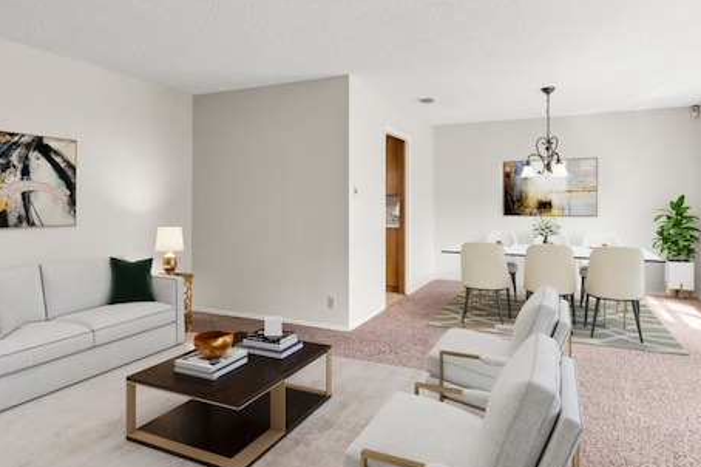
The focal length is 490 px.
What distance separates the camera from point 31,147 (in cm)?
399

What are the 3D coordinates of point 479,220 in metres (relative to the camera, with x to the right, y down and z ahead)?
(2.15, -0.24, 8.37)

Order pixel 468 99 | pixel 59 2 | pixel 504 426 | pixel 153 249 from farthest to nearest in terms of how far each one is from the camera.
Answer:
1. pixel 468 99
2. pixel 153 249
3. pixel 59 2
4. pixel 504 426

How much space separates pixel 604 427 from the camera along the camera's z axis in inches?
122

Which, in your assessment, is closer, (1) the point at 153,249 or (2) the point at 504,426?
(2) the point at 504,426

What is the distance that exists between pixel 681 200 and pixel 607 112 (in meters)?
1.59

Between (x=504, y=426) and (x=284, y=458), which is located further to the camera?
(x=284, y=458)

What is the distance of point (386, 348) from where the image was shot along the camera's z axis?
456 cm

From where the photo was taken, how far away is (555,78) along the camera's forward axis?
17.4 feet

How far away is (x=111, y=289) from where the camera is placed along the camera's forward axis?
4369 mm

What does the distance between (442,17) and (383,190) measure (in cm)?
275

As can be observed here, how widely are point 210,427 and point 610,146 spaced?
7.13 metres

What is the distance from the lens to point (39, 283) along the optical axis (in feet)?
12.4

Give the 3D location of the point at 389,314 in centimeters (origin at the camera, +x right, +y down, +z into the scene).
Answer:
(45, 95, 591)

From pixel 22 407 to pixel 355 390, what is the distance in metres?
2.20

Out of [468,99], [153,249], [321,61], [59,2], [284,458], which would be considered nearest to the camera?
[284,458]

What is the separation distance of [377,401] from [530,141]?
19.5ft

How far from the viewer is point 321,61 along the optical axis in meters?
4.50

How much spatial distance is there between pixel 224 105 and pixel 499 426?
498cm

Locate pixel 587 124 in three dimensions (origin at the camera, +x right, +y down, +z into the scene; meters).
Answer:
(3.63, -1.70, 7.66)

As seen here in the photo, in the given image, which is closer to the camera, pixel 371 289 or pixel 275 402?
pixel 275 402

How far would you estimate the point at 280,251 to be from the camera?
18.0 feet

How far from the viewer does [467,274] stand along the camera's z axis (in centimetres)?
563
